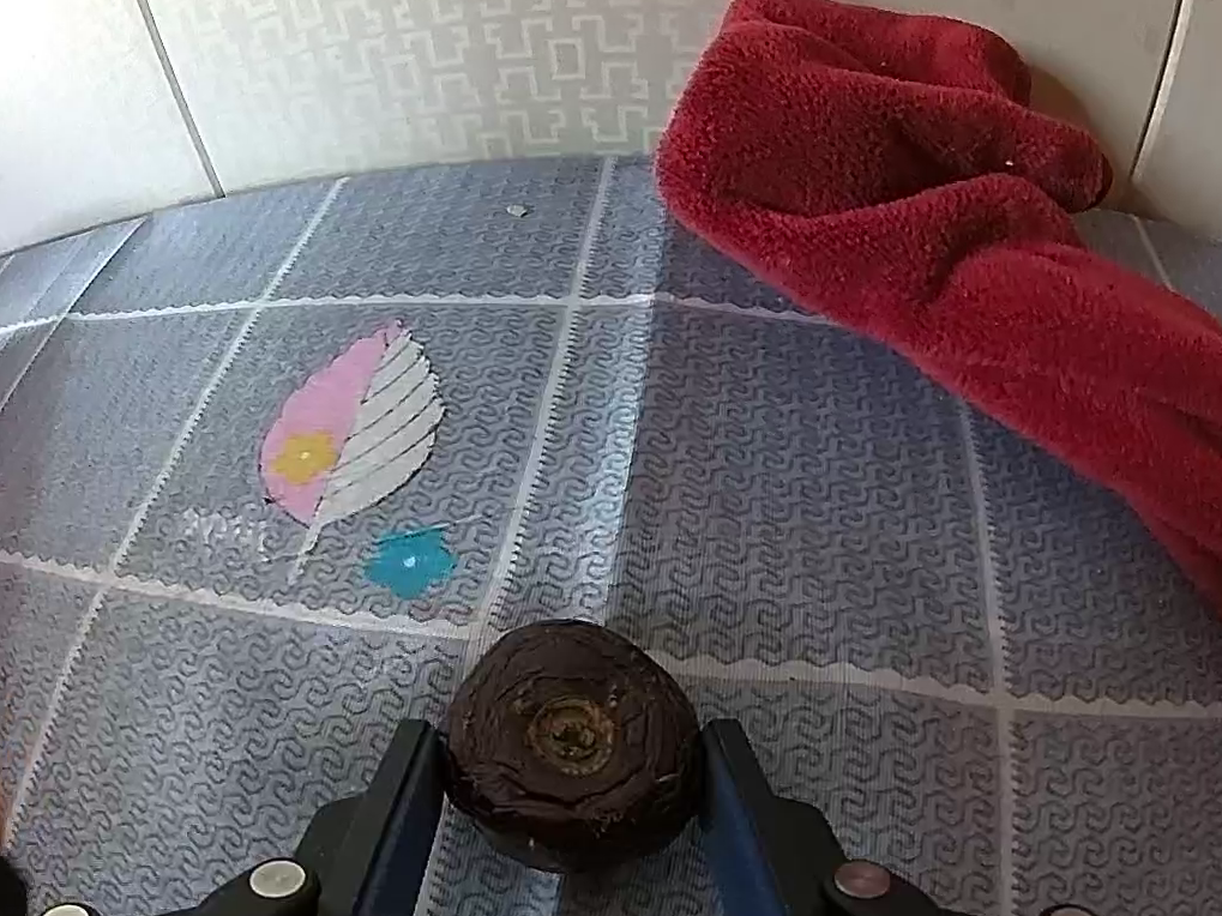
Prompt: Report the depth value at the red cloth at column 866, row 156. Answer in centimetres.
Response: About 13.7 centimetres.

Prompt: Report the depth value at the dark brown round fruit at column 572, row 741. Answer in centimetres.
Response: About 11.0 centimetres.

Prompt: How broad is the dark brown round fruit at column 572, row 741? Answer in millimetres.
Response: About 42 millimetres.

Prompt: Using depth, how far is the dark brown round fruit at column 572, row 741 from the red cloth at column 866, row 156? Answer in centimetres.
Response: About 13.5 centimetres.

